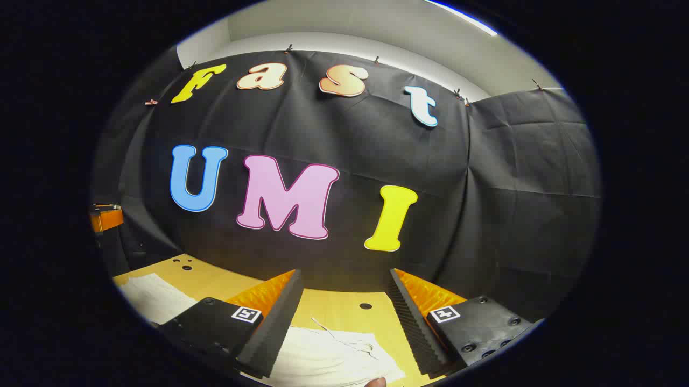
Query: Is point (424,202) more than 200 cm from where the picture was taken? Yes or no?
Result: no
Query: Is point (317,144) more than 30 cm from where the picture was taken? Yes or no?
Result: yes
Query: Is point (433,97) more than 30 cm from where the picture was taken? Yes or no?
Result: yes
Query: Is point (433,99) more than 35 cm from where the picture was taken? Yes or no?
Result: yes
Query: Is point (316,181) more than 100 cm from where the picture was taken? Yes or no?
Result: no
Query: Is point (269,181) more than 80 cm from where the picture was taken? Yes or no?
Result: no
